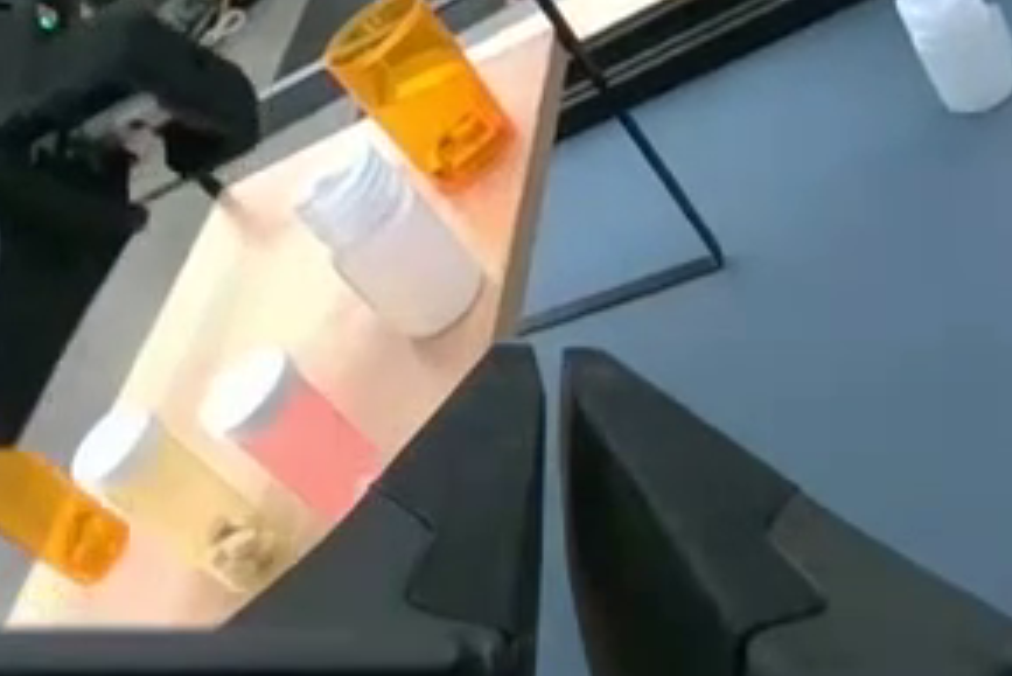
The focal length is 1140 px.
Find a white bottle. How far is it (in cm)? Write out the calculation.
Location: (404, 260)
Endpoints: (331, 176), (453, 320)
Span in pixels = √((453 − 331)² + (320 − 176)²) = 189 px
Real span ≈ 5.9 cm
Depth = focal length × real span / span in pixels = 1140 × 5.9 / 189 = 35.6 cm
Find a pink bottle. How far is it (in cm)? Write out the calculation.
Location: (271, 411)
Endpoints: (263, 464), (328, 400)
Span in pixels = √((328 − 263)² + (464 − 400)²) = 91 px
Real span ≈ 2.2 cm
Depth = focal length × real span / span in pixels = 1140 × 2.2 / 91 = 27.6 cm
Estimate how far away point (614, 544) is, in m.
0.08
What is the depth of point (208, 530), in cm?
31.9
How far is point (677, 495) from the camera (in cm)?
7.3
